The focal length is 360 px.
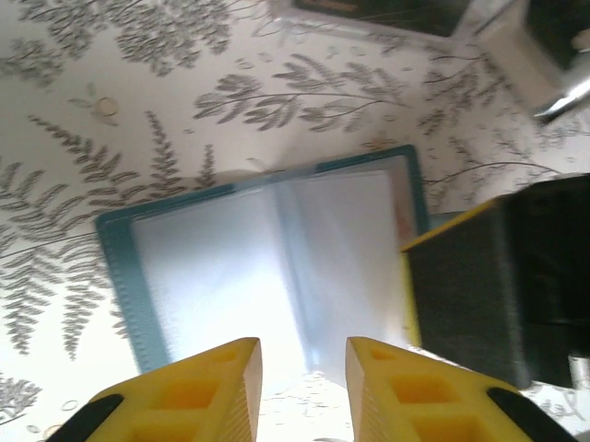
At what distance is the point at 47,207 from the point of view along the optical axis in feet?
0.478

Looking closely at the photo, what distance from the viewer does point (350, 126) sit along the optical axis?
182 millimetres

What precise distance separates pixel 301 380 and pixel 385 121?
0.145 metres

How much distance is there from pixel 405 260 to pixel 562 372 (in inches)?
2.27

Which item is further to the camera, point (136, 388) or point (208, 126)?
point (208, 126)

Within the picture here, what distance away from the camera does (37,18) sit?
0.137m

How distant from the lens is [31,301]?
14.8 cm

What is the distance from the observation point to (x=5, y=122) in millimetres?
138

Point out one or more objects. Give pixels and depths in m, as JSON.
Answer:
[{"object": "card holder", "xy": [120, 266], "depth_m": 0.157}]

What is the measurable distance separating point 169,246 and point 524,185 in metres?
0.211

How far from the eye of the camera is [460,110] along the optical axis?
7.94 inches

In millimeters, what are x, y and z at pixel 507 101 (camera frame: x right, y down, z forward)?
(124, -71, 211)

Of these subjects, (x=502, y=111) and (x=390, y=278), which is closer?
(x=390, y=278)

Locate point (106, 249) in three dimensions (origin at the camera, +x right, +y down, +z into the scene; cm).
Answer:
(-8.3, 1.2, 15.4)

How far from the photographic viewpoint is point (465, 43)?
0.647 feet

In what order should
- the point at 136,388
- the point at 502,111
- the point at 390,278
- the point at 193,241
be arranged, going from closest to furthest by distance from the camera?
the point at 136,388 → the point at 390,278 → the point at 193,241 → the point at 502,111

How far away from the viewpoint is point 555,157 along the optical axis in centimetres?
22.8

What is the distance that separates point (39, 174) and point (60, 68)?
1.70 inches
